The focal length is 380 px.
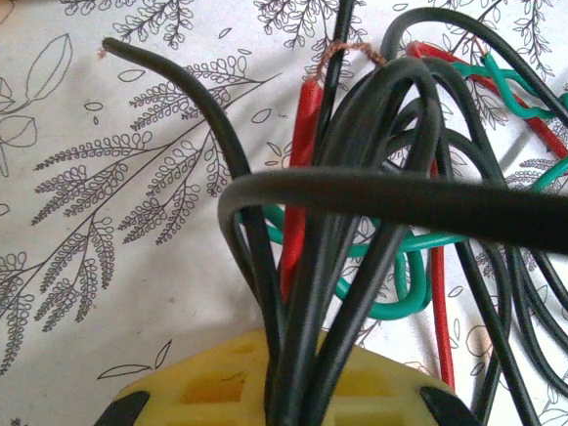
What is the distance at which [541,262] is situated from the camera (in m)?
0.113

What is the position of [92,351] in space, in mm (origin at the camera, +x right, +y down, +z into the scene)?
(-45, 33, 89)

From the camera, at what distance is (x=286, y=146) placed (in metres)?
0.107

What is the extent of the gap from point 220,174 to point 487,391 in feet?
0.306

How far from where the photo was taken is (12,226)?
0.295ft

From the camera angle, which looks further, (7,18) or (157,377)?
(7,18)

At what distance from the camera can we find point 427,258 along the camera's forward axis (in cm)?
10.8

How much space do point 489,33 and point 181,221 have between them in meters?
0.109

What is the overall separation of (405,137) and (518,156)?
0.176 ft

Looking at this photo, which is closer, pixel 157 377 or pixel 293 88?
pixel 157 377

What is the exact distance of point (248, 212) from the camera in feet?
0.212

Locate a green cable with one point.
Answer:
(391, 305)

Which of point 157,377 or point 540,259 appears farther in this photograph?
point 540,259

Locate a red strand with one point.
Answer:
(304, 129)

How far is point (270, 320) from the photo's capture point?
0.215 feet

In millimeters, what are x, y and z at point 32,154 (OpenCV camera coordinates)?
(-63, -15, 93)

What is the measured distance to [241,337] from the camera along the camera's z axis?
0.278 feet

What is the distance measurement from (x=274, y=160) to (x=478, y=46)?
3.19 inches

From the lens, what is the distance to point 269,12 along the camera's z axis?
113 mm
